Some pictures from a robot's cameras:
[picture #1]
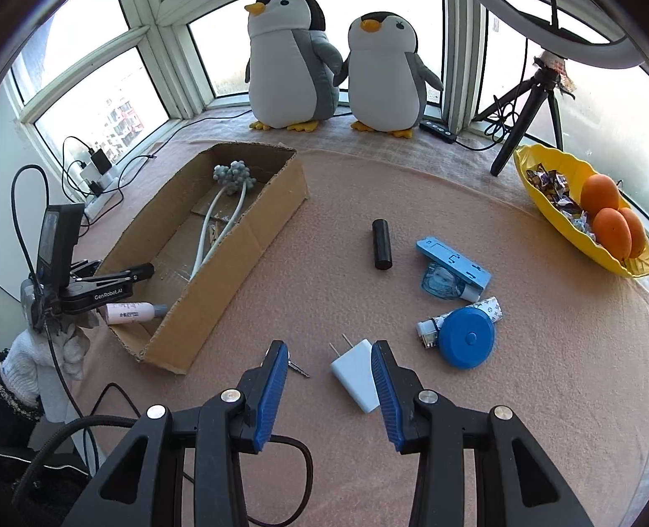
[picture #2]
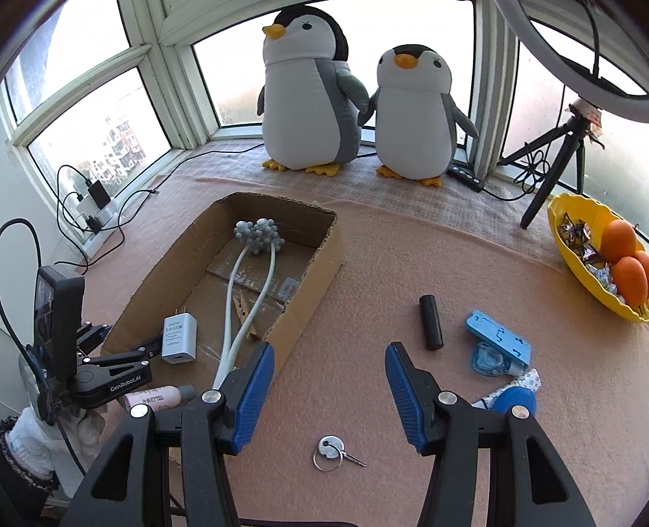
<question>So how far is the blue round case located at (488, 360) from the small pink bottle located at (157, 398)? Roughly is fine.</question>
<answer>~29 cm</answer>
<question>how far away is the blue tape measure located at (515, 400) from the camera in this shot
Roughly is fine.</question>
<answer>Roughly 14 cm.</answer>
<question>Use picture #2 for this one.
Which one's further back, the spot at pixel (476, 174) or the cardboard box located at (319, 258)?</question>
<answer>The spot at pixel (476, 174) is further away.</answer>
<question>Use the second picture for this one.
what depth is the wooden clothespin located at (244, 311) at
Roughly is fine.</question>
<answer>Roughly 25 cm from the viewpoint.</answer>
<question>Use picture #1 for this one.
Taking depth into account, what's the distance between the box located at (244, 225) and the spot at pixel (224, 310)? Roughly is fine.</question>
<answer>roughly 9 cm</answer>
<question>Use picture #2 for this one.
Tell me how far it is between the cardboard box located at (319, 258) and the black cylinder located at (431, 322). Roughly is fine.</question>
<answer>approx 12 cm</answer>
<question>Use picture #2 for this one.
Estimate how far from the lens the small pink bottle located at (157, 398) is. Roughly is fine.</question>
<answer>I'd estimate 16 cm.</answer>
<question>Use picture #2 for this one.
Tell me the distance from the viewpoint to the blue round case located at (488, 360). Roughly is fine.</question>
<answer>About 18 cm from the camera.</answer>
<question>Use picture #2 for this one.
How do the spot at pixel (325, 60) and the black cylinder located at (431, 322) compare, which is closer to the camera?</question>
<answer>The black cylinder located at (431, 322) is closest.</answer>
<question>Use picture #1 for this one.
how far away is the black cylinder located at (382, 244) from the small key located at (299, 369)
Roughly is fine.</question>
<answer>Close to 14 cm.</answer>
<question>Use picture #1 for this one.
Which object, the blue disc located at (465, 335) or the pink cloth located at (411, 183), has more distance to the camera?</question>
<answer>I'd go with the pink cloth.</answer>
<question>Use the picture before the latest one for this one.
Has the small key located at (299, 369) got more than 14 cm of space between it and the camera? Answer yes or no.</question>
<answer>yes</answer>
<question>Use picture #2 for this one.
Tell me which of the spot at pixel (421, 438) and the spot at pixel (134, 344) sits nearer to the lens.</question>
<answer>The spot at pixel (421, 438) is closer.</answer>
